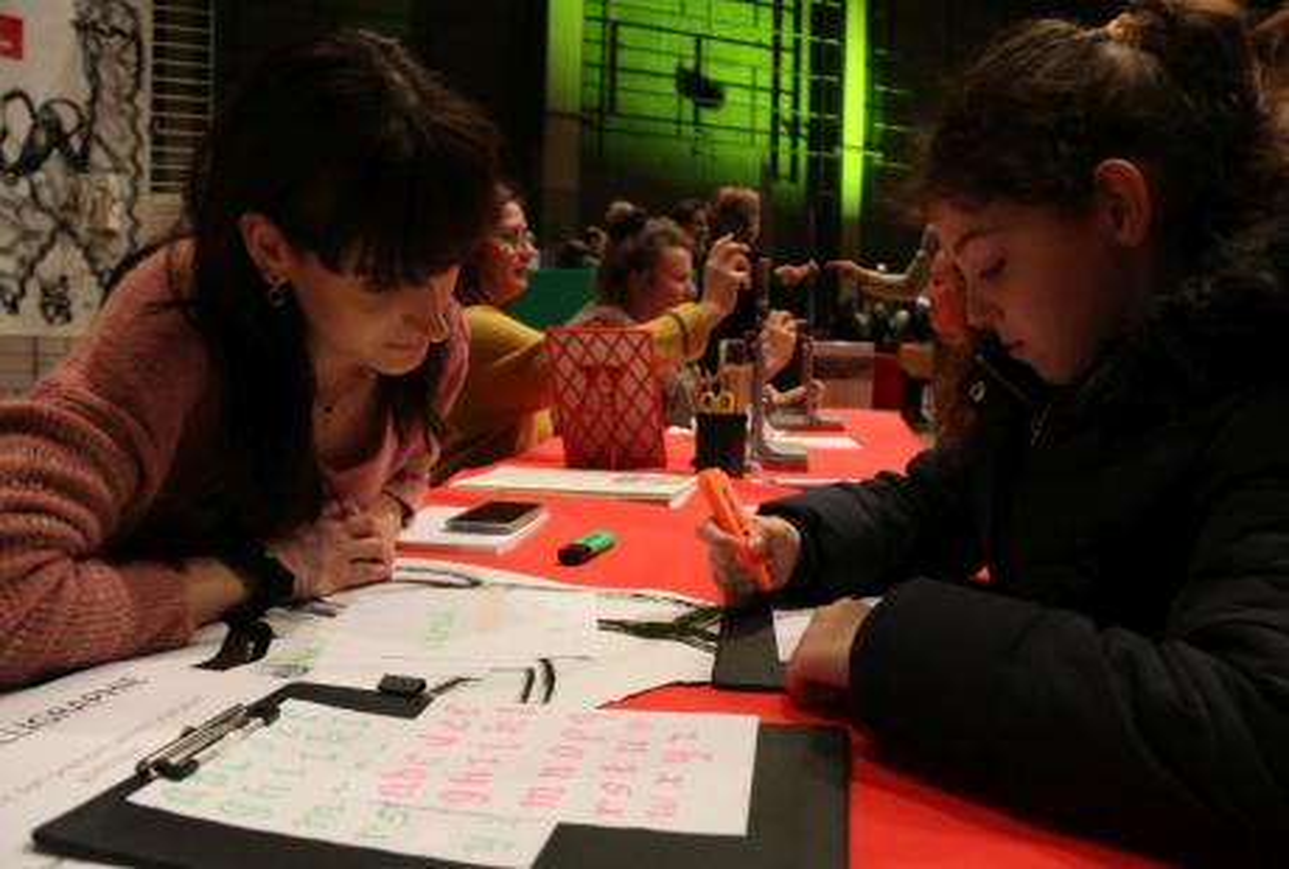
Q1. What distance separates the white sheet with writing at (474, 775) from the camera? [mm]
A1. 976 mm

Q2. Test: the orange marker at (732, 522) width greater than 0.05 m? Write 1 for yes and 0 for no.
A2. 0

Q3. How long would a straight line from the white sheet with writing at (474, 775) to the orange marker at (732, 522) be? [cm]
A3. 40.5 cm

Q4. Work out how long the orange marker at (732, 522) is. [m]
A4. 0.104 m

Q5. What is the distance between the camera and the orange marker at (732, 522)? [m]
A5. 1.327 m

